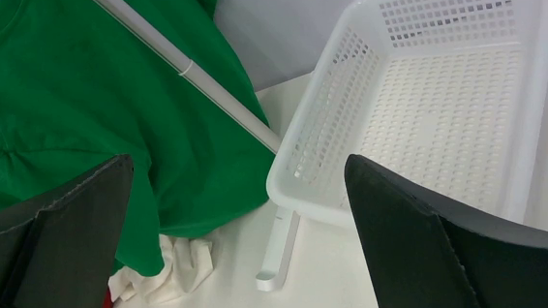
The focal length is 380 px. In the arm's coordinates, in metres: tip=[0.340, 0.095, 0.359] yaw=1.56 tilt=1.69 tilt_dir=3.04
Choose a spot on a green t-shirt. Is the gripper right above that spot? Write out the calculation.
Green t-shirt: at (49, 90)
Where the gripper would land: below the image
Gap right in the image: about -0.227 m
Gap up in the image: about 0.205 m
Image right, in the arm's axes = (cos(yaw), sin(yaw)) = (cos(1.56), sin(1.56)) = (0.011, 1.000)
Image up, in the arm's axes = (-sin(yaw), cos(yaw)) = (-1.000, 0.011)
Move = gap right * image right + gap up * image up = -0.227 * (0.011, 1.000) + 0.205 * (-1.000, 0.011) = (-0.207, -0.225) m
Goal = tip + move = (0.340, 0.095) + (-0.207, -0.225) = (0.133, -0.130) m
Distance to move = sqrt((-0.207)^2 + (-0.225)^2) = 0.306 m
Lined up (within 0.02 m)? 0.306 >= 0.02, so no
